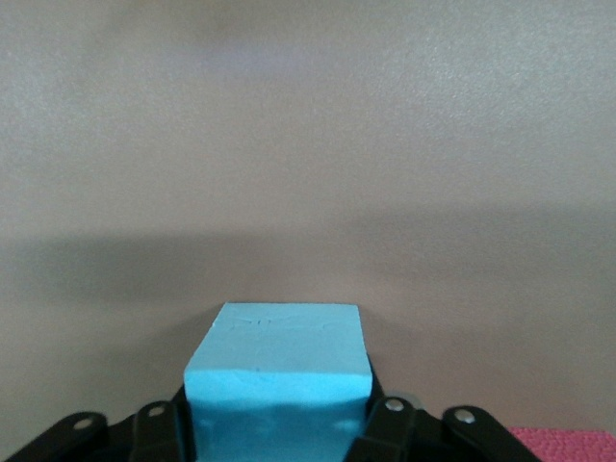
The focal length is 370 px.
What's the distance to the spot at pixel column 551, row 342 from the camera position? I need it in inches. Roughly 6.8 inches
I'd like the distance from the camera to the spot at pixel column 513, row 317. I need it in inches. Roughly 6.7 inches
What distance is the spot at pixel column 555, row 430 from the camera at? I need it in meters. Roughly 0.178 meters
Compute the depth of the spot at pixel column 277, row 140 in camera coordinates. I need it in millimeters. Roughly 161 millimeters
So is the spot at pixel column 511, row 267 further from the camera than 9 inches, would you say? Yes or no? No
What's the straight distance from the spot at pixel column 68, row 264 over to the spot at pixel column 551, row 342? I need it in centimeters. Roughly 23.0 centimeters
